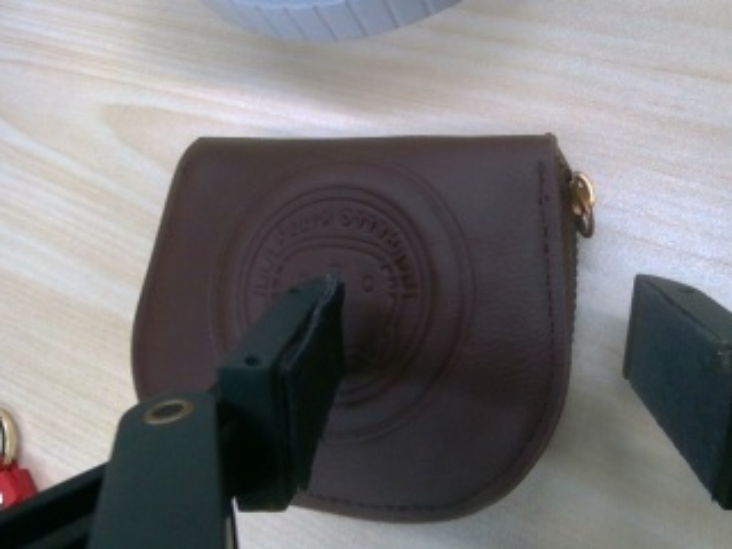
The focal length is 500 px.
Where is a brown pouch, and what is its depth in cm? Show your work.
Pixel: (428, 216)
Edges: (355, 140), (355, 515)
Size in pixels = 515 - 140 = 375 px
Real size ≈ 8.6 cm
Depth = focal length · real size / size in pixels = 500 · 8.6 / 375 = 11.5 cm
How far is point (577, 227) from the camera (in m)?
0.12
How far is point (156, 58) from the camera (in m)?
0.17
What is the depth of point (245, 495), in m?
0.07
